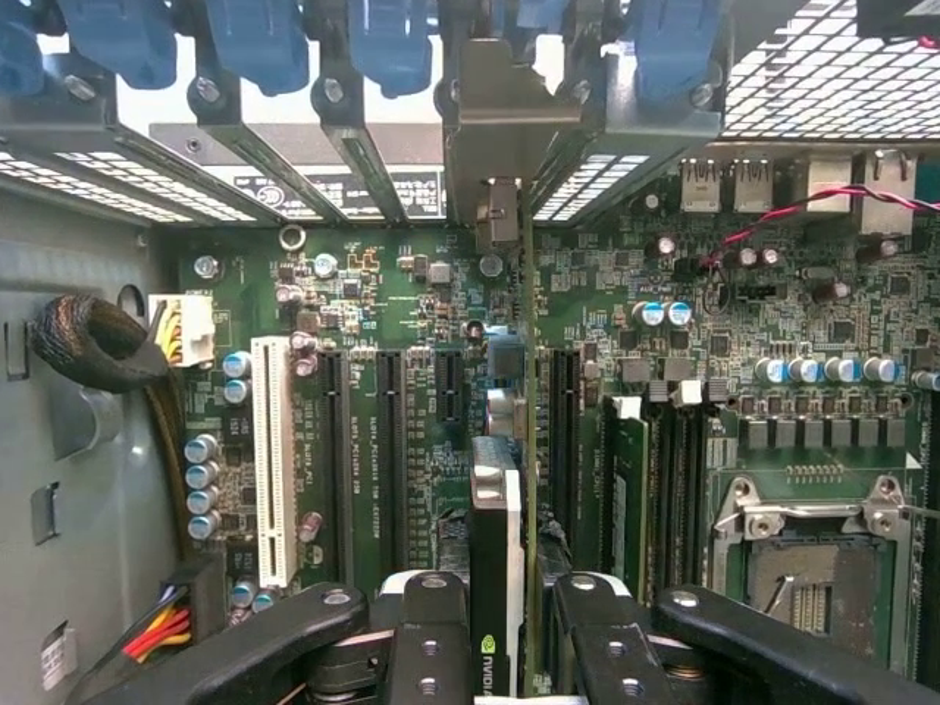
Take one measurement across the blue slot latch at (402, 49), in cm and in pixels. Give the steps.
Physical size ≈ 1.2 cm
Opposite edges: (350, 49), (431, 49)
Size in pixels = 431 − 350 = 81 px
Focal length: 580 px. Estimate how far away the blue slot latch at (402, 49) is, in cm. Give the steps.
Depth = focal length × physical size ÷ size in pixels = 580 × 1.2 ÷ 81 = 8.6 cm
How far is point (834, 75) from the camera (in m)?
0.124
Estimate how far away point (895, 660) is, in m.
0.220
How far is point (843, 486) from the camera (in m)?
0.214
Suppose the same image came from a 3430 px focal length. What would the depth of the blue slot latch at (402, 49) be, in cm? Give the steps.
Depth = focal length × physical size ÷ size in pixels = 3430 × 1.2 ÷ 81 = 50.8 cm
